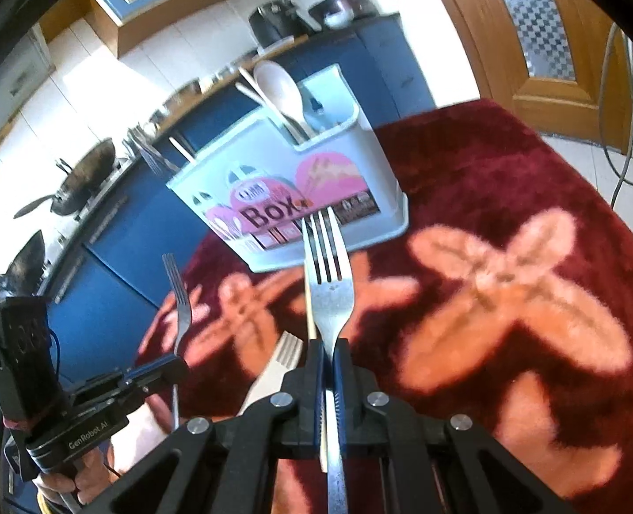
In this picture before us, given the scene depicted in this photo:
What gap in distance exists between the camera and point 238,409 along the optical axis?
0.581 ft

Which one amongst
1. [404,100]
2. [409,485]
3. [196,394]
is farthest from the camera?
[404,100]

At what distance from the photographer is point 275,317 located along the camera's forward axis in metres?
0.231

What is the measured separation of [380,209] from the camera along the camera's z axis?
214mm

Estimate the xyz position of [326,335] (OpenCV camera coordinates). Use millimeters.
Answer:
(4, 34, 116)

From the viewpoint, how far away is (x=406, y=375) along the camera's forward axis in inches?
5.33

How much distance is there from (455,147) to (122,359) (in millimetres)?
917

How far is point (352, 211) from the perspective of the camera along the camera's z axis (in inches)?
8.58

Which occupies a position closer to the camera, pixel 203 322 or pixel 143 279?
pixel 203 322

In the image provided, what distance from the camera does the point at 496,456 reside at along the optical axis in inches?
1.71

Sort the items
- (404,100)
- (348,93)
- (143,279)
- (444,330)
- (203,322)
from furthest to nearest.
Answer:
(404,100)
(143,279)
(203,322)
(348,93)
(444,330)

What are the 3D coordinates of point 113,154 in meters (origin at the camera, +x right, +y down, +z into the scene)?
(-0.686, -0.361, 0.681)

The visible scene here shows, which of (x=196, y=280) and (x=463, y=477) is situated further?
(x=196, y=280)

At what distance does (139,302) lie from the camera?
0.630m

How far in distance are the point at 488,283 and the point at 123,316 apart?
80.6 centimetres

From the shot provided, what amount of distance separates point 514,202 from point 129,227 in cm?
76.5

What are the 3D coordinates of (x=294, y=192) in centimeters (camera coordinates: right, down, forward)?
(-1.7, -5.1, 21.2)

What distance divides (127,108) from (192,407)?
48.39 inches

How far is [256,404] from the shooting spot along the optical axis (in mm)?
73

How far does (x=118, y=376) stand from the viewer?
169 mm

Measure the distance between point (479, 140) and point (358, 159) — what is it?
18.9 cm

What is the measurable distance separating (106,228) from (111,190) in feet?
0.320

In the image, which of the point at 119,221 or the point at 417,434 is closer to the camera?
the point at 417,434
